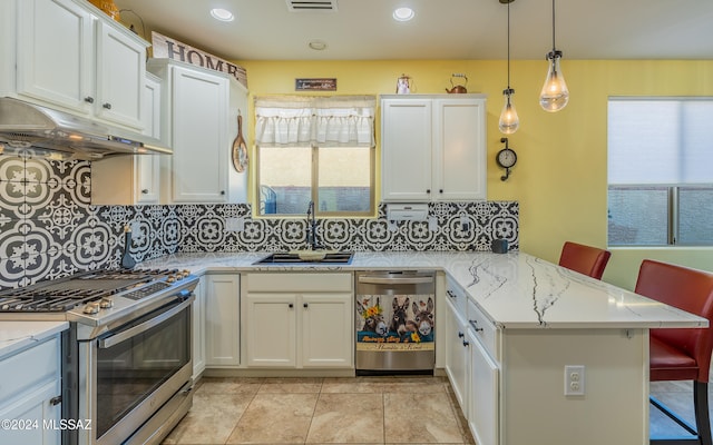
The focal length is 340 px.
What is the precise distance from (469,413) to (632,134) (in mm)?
3077

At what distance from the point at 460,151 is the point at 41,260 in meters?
2.96

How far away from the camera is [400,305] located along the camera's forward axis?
2.61 m

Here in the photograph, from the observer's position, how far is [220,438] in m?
2.01

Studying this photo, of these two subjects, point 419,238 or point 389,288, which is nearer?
point 389,288

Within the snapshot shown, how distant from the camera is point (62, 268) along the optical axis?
205cm

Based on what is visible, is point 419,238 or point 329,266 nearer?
point 329,266

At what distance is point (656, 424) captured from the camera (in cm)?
211

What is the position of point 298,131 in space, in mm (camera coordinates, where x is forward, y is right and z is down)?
(3205, -551, -855)

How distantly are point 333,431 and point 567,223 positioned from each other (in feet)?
9.07

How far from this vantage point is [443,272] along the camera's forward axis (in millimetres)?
2596

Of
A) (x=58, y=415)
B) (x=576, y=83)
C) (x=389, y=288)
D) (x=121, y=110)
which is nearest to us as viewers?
(x=58, y=415)

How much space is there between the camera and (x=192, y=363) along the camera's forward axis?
7.40 ft

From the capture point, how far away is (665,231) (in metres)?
3.26

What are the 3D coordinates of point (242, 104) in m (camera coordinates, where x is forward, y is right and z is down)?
(3.08, -1.04, -1.08)

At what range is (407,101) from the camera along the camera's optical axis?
2.91 m

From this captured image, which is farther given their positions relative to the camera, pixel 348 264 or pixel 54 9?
pixel 348 264

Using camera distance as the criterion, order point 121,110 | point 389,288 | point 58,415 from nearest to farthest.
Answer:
point 58,415
point 121,110
point 389,288

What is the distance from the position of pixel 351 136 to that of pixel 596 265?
2214 mm

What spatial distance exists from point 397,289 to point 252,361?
1247mm

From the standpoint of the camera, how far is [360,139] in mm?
3199

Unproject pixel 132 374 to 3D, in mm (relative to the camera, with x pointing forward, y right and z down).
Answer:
(1697, -1120, 759)

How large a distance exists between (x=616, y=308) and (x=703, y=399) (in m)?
0.81
